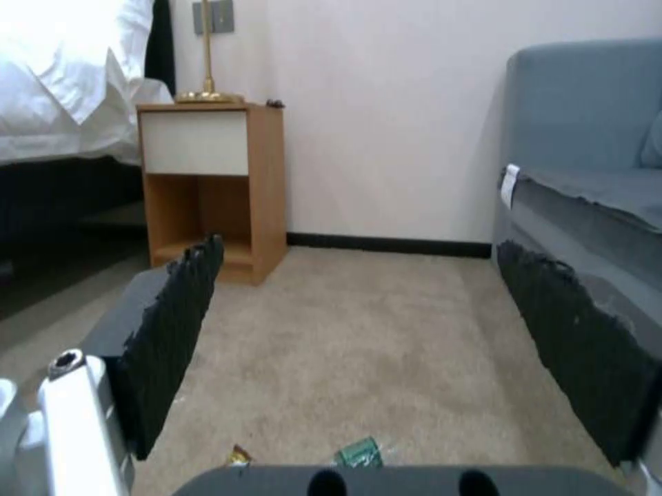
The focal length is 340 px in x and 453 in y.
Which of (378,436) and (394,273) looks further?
(394,273)

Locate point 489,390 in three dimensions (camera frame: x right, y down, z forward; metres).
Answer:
(0.325, 0.219, 0.684)

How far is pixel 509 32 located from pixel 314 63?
0.724 m

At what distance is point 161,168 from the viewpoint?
110.3 cm

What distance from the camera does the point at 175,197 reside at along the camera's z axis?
4.168 ft

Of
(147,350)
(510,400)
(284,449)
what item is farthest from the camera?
(510,400)

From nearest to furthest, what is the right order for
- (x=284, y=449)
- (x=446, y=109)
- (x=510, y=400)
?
(x=284, y=449)
(x=510, y=400)
(x=446, y=109)

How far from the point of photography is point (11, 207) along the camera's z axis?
81.5cm

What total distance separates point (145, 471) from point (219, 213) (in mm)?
991

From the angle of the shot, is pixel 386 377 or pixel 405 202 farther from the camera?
pixel 405 202

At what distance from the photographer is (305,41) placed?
4.398 ft

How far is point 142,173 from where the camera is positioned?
1211 millimetres

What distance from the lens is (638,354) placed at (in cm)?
7.1

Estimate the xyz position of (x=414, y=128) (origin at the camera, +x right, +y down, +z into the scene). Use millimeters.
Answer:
(326, -353, 1312)

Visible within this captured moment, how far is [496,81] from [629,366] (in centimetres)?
136.2

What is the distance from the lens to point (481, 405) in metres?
0.646

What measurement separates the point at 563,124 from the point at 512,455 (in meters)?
0.873

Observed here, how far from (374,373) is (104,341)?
702 mm

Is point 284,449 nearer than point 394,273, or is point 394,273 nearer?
point 284,449

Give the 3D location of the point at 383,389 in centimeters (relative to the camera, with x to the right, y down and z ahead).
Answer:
(10.8, 21.8, 68.8)

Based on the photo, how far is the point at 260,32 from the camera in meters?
1.369

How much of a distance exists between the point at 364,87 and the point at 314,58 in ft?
0.721

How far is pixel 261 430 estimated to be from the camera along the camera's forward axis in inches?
23.49
